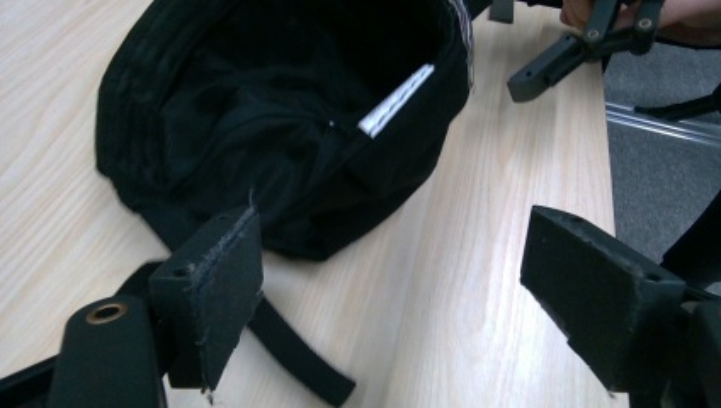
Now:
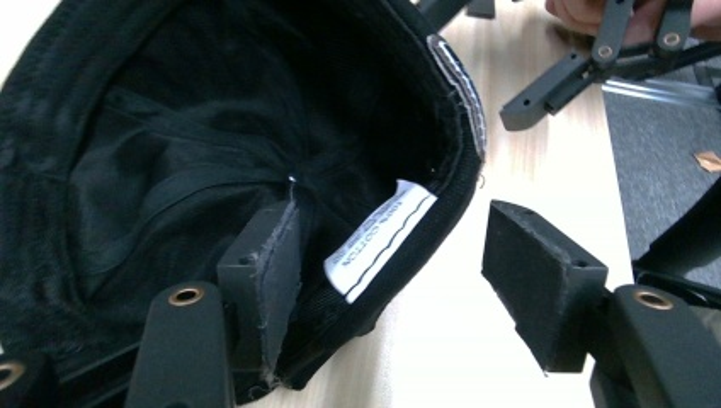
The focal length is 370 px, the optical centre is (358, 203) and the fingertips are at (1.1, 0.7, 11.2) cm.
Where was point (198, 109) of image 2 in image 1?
[261, 72]
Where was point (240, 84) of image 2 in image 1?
[297, 55]
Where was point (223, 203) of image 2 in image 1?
[277, 128]
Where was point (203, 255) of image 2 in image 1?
[255, 169]
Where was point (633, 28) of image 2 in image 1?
[620, 20]
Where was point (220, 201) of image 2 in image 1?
[275, 126]
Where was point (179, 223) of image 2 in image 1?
[242, 140]
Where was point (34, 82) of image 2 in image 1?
[150, 32]
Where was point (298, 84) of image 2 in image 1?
[342, 52]
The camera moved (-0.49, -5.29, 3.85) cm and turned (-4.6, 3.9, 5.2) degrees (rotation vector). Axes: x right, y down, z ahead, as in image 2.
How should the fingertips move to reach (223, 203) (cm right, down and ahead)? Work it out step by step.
In image 1: (277, 128)
Lens distortion: small
Corrected for the turn = (277, 128) rotated by (4.6, -3.9, -5.2) degrees = (240, 104)
Parallax in y = 104 − 203 = -99 px
Pixels from centre = 104 − 203 = -99 px
Depth = (focal length × move down − pixels from centre × move ahead) / parallax = (370 × (-5.29) − (-99) × 3.85) / (-99) = (-1957.3 − (-381.15)) / (-99) = -1576.15 / (-99) = 15.9 cm
Right of the camera = (x − centre x) × depth / focal length = (223 − 358) × 15.9 / 370 = -5.8 cm
Down from the camera = (y − centre y) × depth / focal length = (203 − 203) × 15.9 / 370 = 0.0 cm
Offset = (right, down, depth) − fingertips = (-5.8, 0.0, 15.9) − (1.1, 0.7, 11.2) = (-6.9, -0.7, 4.7) cm
If I closed now, would that point be between the fingertips? no
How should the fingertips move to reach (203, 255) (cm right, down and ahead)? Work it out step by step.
In image 1: (255, 169)
Lens distortion: small
Corrected for the turn = (255, 169) rotated by (4.6, -3.9, -5.2) degrees = (222, 149)
Parallax in y = 149 − 255 = -106 px
Pixels from centre = 149 − 203 = -54 px
Depth = (focal length × move down − pixels from centre × move ahead) / parallax = (370 × (-5.29) − (-54) × 3.85) / (-106) = (-1957.3 − (-207.9)) / (-106) = -1749.4 / (-106) = 16.5 cm
Right of the camera = (x − centre x) × depth / focal length = (203 − 358) × 16.5 / 370 = -6.9 cm
Down from the camera = (y − centre y) × depth / focal length = (255 − 203) × 16.5 / 370 = 2.3 cm
Offset = (right, down, depth) − fingertips = (-6.9, 2.3, 16.5) − (1.1, 0.7, 11.2) = (-8.0, 1.6, 5.3) cm
If I closed now, would that point be between the fingertips? no
